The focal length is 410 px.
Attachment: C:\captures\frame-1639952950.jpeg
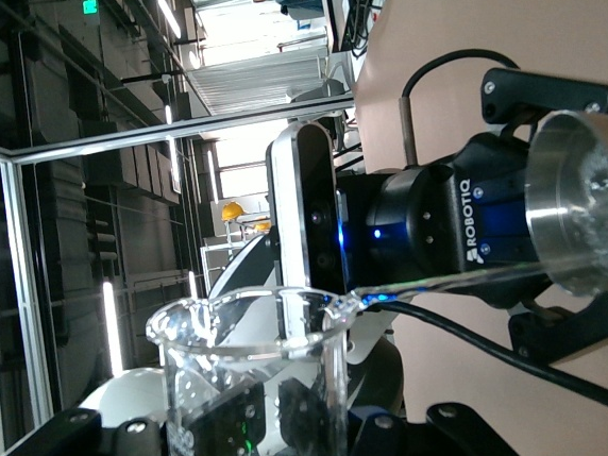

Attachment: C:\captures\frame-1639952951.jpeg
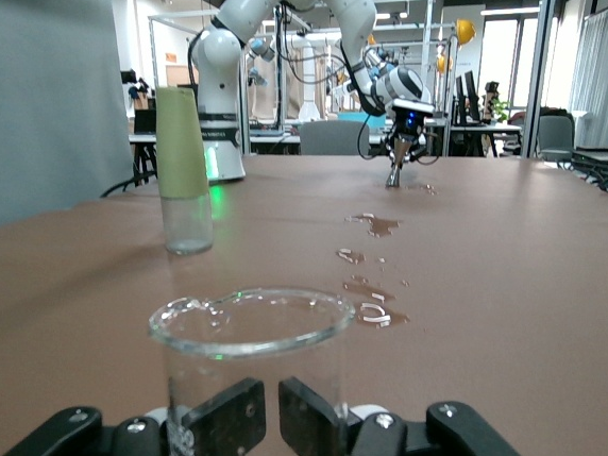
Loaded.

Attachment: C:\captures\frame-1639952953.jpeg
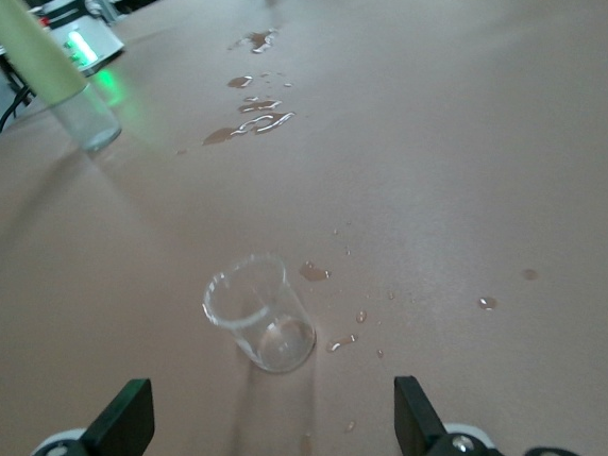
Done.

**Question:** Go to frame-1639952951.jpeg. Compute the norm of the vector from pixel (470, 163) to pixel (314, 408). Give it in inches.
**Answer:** Straight line: 61.7 inches.

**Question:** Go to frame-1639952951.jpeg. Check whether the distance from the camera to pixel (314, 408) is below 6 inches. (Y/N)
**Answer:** Y

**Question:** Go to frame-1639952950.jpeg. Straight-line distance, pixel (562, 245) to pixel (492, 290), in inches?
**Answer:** Around 2.8 inches.

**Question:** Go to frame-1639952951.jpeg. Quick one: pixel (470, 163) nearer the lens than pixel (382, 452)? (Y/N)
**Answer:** N

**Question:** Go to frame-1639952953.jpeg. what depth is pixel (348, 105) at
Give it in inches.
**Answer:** Around 18.5 inches.

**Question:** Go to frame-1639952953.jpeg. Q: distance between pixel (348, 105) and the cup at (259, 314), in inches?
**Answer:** About 11.6 inches.

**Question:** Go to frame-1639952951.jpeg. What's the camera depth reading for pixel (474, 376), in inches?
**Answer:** Somewhere near 13.0 inches.

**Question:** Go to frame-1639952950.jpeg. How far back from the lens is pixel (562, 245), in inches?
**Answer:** I'd say 4.9 inches.

